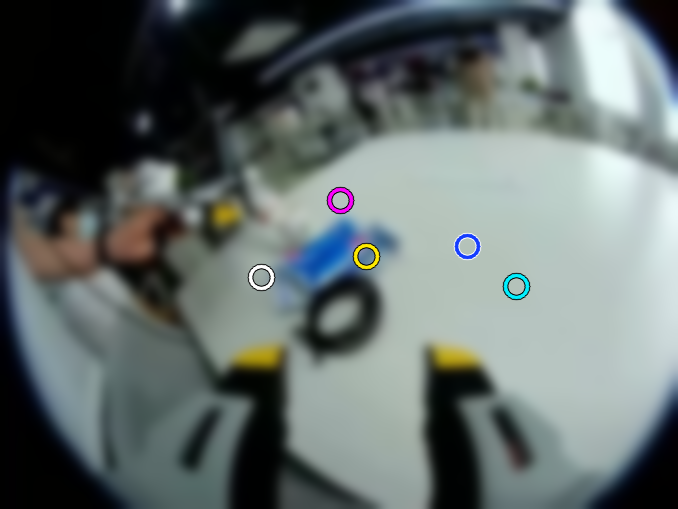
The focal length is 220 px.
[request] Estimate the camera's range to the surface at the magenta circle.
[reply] It's 22 inches away.
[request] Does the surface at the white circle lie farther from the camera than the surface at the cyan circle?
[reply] yep
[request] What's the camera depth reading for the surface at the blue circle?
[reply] I'd estimate 12 inches.
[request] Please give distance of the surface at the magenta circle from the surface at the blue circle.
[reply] It comes to 14 inches.
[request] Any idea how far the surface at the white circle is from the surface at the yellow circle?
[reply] Approximately 8 inches.
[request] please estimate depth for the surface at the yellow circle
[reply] It's roughly 14 inches from the lens.
